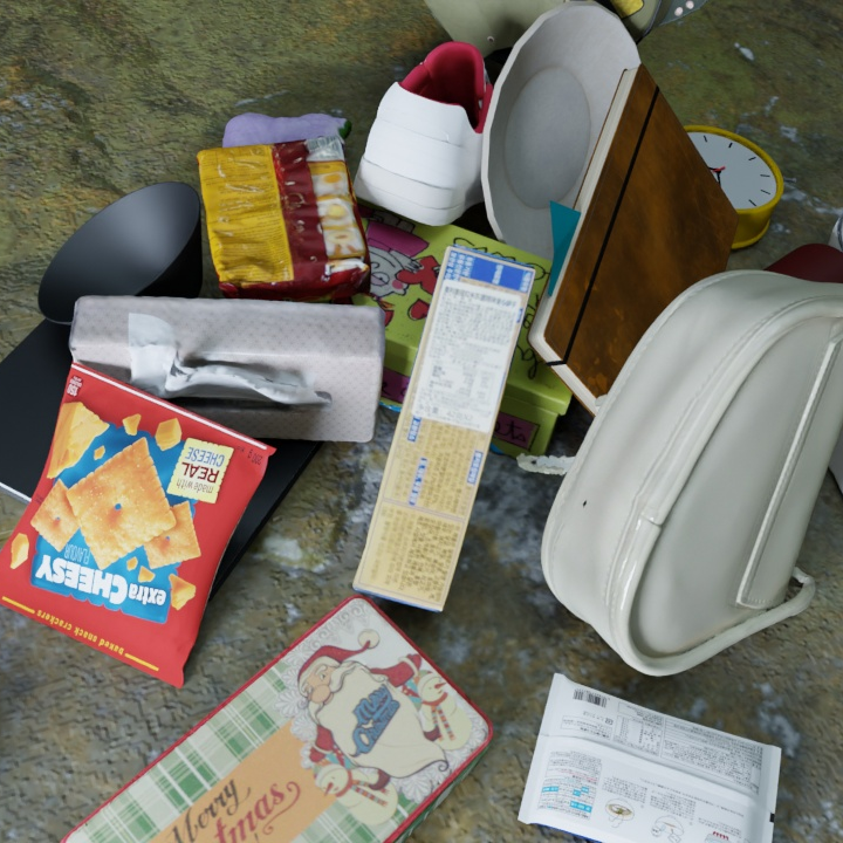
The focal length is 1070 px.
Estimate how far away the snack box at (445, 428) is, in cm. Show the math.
Edge pixels: (491, 254), (394, 601)
Actual span ≈ 21.2 cm
Span in the image = sqrt((491 - 394)^2 + (601 - 254)^2) = 360 px
Distance from the camera = focal length * actual span / span in the image = 1070 * 21.2 / 360 = 63.0 cm
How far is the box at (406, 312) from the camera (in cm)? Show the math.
Edge pixels: (359, 206), (544, 452)
Actual span ≈ 21.0 cm
Span in the image = sqrt((544 - 359)^2 + (452 - 206)^2) = 308 px
Distance from the camera = focal length * actual span / span in the image = 1070 * 21.0 / 308 = 73.0 cm
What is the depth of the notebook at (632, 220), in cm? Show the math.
Edge pixels: (643, 67), (592, 413)
Actual span ≈ 23.2 cm
Span in the image = sqrt((643 - 592)^2 + (413 - 67)^2) = 350 px
Distance from the camera = focal length * actual span / span in the image = 1070 * 23.2 / 350 = 70.9 cm
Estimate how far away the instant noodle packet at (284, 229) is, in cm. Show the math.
Edge pixels: (204, 218), (360, 218)
Actual span ≈ 10.0 cm
Span in the image = 360 - 204 = 156 px
Distance from the camera = focal length * actual span / span in the image = 1070 * 10.0 / 156 = 68.6 cm
